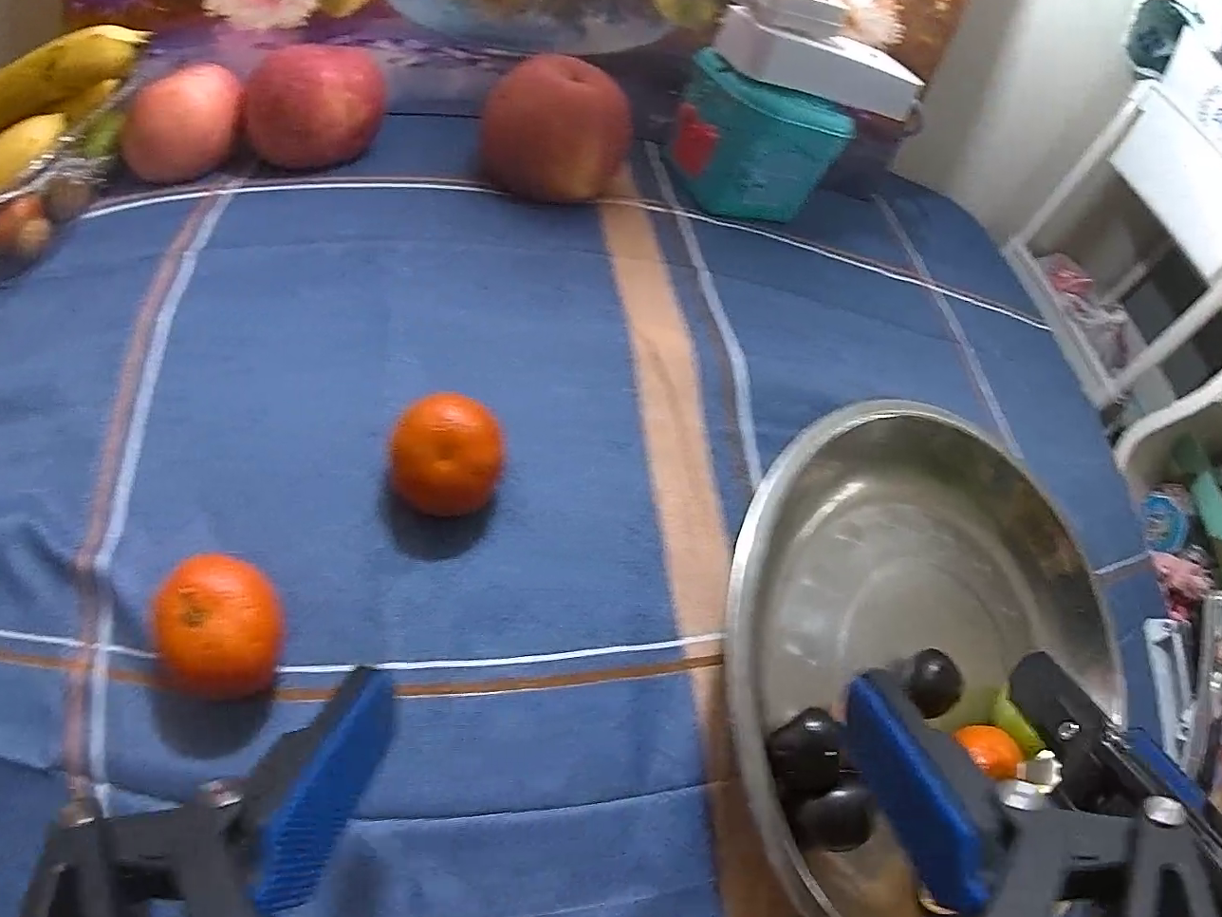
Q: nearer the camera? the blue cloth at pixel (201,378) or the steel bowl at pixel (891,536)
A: the blue cloth
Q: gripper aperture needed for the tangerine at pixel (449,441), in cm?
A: roughly 3.5 centimeters
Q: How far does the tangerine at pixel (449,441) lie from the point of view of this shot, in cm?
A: roughly 16.1 centimeters
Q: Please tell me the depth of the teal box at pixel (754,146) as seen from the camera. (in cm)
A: roughly 25.8 centimeters
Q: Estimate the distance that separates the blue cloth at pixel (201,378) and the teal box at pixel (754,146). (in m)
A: roughly 0.279 meters
